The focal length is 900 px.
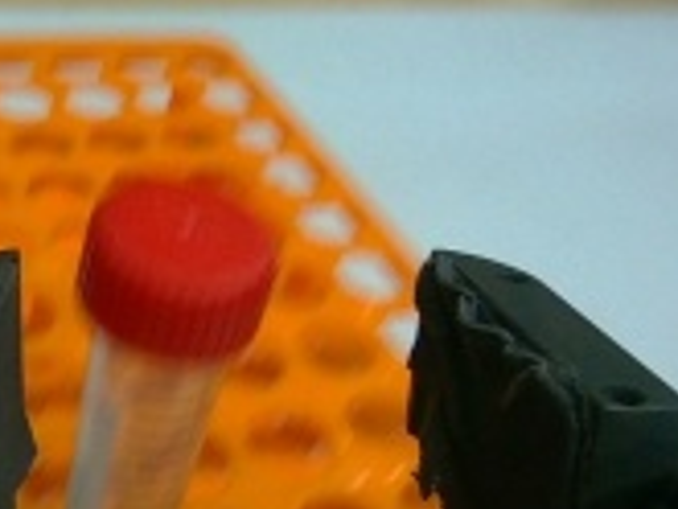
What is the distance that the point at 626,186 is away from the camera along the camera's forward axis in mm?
415

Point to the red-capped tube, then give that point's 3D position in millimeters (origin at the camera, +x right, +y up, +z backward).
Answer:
[158,383], at (-20, -14, -95)

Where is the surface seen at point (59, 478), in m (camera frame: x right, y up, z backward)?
(-0.050, -0.041, -0.154)

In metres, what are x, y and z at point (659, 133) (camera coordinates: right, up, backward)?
(0.147, 0.057, -0.468)

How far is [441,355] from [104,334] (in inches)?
1.41

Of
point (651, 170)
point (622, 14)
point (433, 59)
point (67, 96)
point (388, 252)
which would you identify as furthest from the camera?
point (622, 14)

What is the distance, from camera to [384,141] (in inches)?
15.42

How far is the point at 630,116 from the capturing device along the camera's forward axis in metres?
0.475

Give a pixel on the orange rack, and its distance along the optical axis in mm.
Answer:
(236, 474), 167 mm

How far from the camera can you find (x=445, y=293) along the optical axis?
0.328 ft

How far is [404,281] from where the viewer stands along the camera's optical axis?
232mm

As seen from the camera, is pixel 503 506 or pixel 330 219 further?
pixel 330 219

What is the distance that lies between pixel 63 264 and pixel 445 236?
17.8 cm

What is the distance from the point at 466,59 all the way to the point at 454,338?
40.7cm

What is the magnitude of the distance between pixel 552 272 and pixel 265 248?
0.862 feet

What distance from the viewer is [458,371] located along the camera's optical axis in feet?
0.314

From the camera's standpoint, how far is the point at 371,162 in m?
0.377

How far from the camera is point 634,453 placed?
0.258ft

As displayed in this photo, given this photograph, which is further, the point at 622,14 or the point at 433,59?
the point at 622,14
